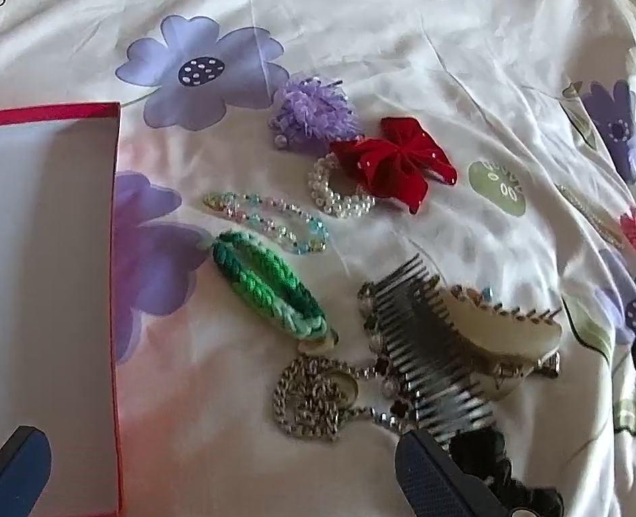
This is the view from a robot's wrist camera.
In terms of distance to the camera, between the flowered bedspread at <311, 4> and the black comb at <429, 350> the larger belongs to the flowered bedspread.
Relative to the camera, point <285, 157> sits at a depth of 0.318 meters.
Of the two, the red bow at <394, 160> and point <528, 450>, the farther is the red bow at <394, 160>.
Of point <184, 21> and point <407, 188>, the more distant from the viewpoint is point <184, 21>.
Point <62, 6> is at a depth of 0.314 meters.
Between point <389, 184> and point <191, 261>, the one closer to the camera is point <191, 261>.
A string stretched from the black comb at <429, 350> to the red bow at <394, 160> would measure 0.153 meters.
